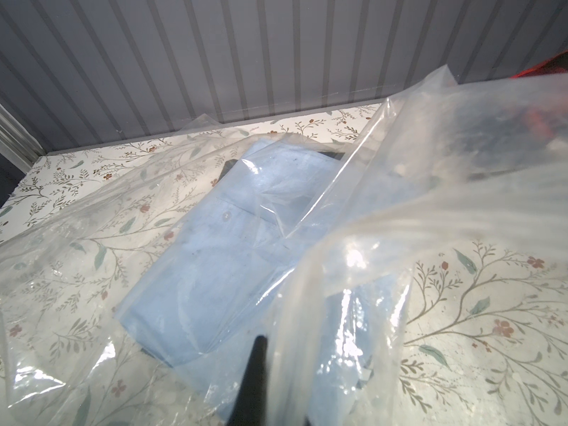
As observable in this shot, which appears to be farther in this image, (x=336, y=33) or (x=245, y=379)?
(x=336, y=33)

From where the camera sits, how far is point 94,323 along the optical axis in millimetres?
265

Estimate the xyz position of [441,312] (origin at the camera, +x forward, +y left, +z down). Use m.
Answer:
(0.258, -0.160, 0.095)

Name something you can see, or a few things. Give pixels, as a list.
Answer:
- vacuum bag [355, 258]

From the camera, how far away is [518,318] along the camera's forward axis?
0.251 m

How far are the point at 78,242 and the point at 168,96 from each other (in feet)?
0.940

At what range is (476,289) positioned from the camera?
0.884 feet

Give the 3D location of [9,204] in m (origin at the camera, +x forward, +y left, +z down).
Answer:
(0.389, 0.490, -0.014)

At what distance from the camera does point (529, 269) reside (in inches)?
10.96

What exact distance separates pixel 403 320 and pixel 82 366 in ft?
1.080

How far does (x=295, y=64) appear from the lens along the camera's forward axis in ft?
1.431

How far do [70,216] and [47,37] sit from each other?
0.877ft

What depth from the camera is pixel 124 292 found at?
0.284 m

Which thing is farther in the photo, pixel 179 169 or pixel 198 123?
pixel 198 123

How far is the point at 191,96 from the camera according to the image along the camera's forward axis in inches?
17.64

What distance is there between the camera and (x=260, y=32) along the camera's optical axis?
0.391 m

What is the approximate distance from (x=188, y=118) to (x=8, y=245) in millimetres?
354

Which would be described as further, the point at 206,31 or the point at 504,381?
the point at 206,31
